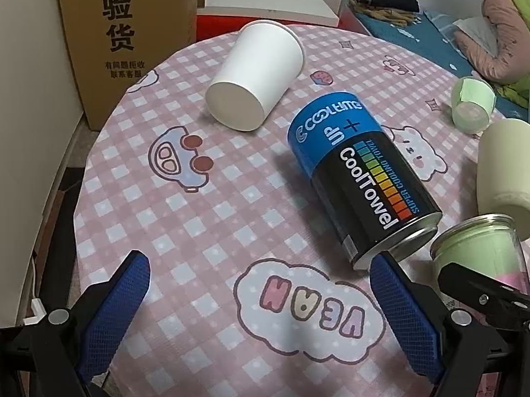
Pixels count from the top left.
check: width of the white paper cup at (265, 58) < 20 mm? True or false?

false

